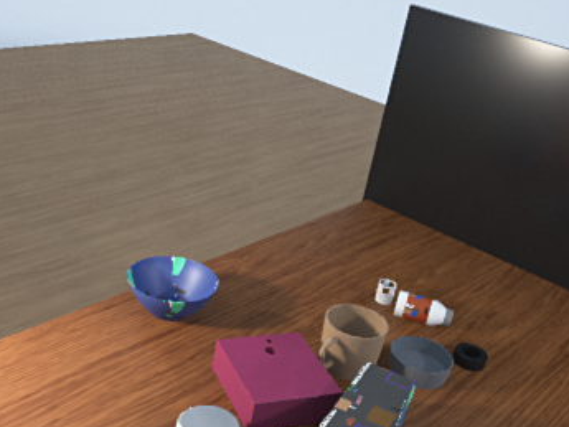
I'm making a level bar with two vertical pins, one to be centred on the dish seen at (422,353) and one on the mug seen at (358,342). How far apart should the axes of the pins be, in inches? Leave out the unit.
4.6

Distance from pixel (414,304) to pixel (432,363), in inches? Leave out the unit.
5.4

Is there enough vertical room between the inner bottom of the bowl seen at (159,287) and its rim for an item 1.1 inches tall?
yes

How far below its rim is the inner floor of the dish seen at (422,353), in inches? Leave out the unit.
1.0

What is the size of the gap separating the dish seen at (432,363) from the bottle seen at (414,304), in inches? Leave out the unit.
3.5

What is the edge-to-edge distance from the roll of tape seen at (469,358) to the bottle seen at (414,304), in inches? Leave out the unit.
2.2

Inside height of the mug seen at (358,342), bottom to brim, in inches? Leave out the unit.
3.0

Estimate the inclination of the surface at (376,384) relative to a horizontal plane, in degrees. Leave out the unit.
0

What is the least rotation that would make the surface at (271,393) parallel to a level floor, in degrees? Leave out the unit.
2

